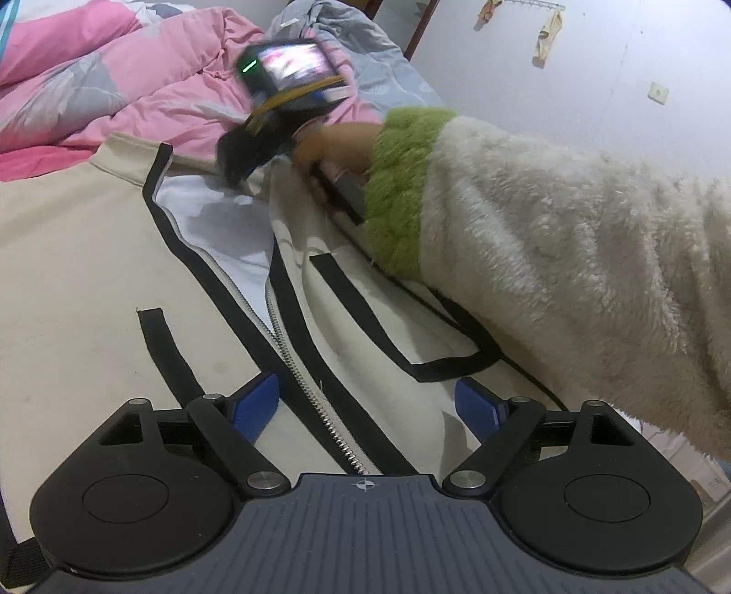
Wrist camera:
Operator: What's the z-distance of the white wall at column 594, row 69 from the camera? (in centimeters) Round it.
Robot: Around 95cm.
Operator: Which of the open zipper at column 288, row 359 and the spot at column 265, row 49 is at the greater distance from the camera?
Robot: The spot at column 265, row 49.
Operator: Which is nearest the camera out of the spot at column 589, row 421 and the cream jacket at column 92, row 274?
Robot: The spot at column 589, row 421.
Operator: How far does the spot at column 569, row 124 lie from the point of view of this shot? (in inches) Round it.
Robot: Around 43in.
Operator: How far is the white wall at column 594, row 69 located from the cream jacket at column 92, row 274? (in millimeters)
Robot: Around 1698mm.
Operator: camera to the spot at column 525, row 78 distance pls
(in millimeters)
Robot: Around 1203mm.
